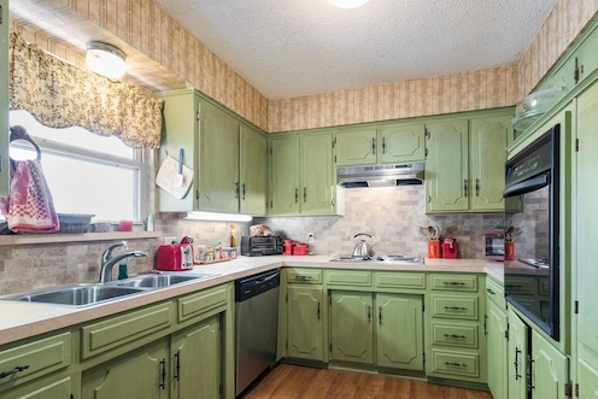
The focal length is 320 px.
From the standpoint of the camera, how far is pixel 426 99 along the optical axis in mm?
2838

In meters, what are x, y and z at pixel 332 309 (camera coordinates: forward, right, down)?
(2.63, 0.29, 0.94)

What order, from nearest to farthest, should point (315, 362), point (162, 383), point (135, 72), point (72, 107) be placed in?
point (162, 383) → point (72, 107) → point (135, 72) → point (315, 362)

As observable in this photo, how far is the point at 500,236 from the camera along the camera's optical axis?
2.57m

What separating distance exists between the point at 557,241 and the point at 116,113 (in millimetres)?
2389

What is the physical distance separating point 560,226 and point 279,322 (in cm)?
226

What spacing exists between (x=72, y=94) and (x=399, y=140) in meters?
2.39

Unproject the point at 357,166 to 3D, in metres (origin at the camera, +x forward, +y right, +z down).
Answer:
(2.98, 0.56, -0.30)

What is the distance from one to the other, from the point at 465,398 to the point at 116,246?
2503 millimetres

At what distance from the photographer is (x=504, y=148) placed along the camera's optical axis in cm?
257

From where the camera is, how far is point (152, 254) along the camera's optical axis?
231cm

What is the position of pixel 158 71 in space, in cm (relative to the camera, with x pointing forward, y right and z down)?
(218, -88, -80)

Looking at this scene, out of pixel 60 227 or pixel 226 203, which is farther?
pixel 226 203

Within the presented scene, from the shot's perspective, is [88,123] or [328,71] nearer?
[88,123]

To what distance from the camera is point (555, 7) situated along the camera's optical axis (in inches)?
73.3

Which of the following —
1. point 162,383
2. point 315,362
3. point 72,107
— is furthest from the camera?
point 315,362

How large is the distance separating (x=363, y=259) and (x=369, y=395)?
3.69 ft

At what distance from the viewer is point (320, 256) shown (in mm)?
3249

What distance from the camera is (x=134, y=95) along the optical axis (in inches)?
88.5

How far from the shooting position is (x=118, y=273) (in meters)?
2.00

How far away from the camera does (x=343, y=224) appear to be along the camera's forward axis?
3.30 m

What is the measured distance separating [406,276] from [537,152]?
143cm

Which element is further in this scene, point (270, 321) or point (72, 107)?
point (270, 321)
